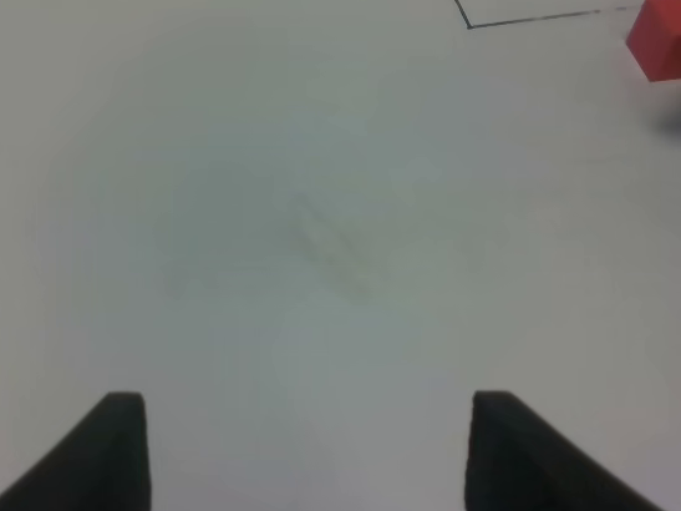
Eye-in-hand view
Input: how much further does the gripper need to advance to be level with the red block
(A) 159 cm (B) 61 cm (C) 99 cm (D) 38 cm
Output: D
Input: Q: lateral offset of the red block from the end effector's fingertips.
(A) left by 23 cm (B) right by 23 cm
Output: B
